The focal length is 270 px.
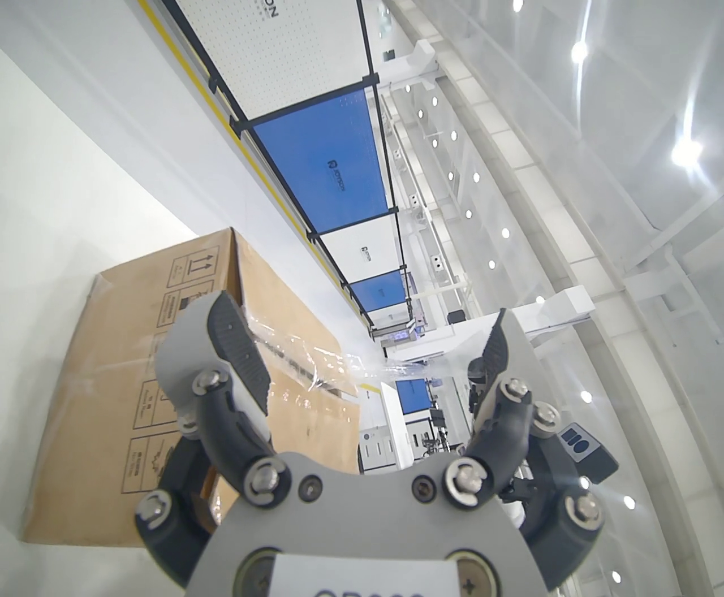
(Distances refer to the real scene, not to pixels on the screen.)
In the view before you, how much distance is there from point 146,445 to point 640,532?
1150.0 centimetres

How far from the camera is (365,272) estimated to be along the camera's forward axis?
4.49 meters

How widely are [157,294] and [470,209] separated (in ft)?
36.72

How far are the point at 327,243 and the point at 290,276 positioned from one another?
1243 millimetres

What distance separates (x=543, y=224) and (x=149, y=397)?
10.05 m

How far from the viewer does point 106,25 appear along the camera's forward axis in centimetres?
99.3

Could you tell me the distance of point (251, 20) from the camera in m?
1.53

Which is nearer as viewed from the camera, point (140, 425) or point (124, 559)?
point (140, 425)

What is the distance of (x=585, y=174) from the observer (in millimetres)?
7505

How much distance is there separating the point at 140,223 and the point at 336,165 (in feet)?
8.47

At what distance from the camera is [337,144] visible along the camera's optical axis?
242.5 cm

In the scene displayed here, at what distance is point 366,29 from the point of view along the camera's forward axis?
5.655 ft

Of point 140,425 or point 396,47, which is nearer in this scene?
point 140,425

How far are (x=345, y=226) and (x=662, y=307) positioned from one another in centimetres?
855.0

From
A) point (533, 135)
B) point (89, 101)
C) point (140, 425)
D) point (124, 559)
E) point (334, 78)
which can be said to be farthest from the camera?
point (533, 135)

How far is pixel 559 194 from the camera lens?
8.31m

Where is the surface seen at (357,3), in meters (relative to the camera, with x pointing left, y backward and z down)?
(0.080, -1.574, -1.862)

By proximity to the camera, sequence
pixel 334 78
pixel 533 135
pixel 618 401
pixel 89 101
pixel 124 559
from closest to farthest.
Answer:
pixel 124 559, pixel 89 101, pixel 334 78, pixel 618 401, pixel 533 135

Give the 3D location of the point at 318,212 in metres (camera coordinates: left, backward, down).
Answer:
(0.581, -3.124, -1.004)

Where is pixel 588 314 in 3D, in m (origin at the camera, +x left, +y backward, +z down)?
(-6.079, -7.265, 0.434)

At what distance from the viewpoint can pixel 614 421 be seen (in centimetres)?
717.8

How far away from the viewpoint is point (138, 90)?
1.14m

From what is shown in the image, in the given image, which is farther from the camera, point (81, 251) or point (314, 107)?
point (314, 107)
